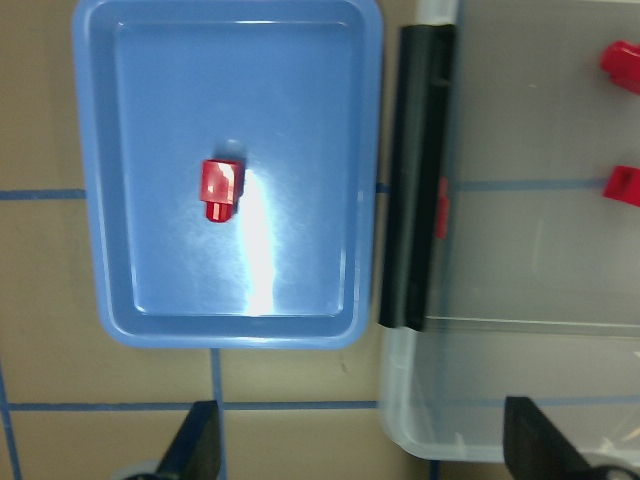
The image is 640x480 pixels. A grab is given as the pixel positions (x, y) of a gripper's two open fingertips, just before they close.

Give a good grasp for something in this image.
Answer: [[366, 180], [447, 184]]

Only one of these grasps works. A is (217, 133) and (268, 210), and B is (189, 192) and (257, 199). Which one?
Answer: B

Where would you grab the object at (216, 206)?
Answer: [[195, 186], [252, 193]]

